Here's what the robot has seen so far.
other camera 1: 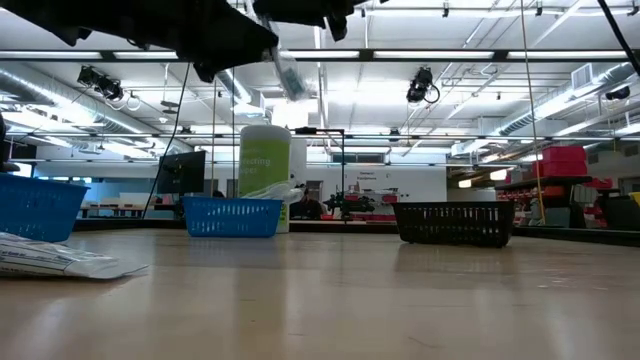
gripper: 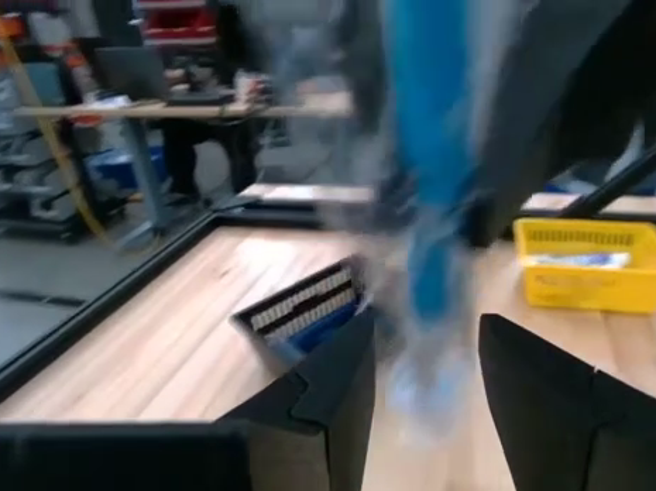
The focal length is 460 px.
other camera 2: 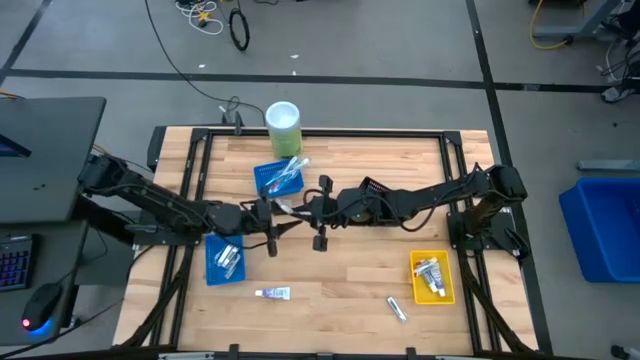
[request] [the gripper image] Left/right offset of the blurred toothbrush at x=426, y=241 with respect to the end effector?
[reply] left: 0.004 meters
